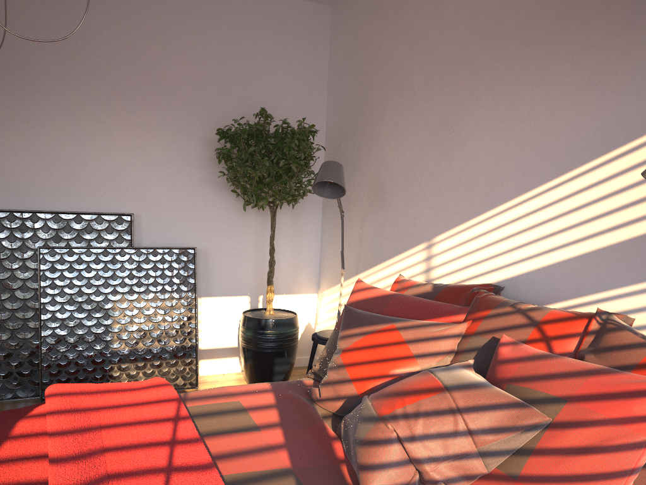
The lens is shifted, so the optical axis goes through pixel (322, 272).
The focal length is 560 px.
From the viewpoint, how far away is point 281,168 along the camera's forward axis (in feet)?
12.5

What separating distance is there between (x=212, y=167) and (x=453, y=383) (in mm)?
2913

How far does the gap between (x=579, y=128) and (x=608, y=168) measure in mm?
234

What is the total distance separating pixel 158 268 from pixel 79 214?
627 millimetres

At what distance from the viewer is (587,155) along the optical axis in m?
2.30

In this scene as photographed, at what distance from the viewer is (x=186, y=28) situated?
3971mm

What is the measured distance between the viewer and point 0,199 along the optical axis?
3621mm

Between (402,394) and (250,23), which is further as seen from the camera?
(250,23)

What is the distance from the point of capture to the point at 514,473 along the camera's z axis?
1594 millimetres

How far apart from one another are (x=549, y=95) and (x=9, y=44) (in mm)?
3235

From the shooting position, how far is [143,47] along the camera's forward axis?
387 centimetres

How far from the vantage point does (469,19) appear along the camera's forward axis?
2.95m

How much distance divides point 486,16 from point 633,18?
33.9 inches

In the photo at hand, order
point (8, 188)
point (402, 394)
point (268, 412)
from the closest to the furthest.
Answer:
point (402, 394), point (268, 412), point (8, 188)

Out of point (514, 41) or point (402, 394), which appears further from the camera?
point (514, 41)

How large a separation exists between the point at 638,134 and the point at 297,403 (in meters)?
1.69

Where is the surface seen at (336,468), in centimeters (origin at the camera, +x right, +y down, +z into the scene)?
(4, 64, 184)

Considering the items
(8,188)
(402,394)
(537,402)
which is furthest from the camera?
(8,188)

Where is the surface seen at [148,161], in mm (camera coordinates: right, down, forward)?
(-1242, -792, 3978)

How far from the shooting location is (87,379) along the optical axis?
374cm

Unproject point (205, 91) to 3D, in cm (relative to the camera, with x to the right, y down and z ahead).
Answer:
(-86, -133, 408)

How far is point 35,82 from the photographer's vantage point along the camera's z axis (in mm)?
3620

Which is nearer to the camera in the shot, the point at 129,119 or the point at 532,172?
the point at 532,172
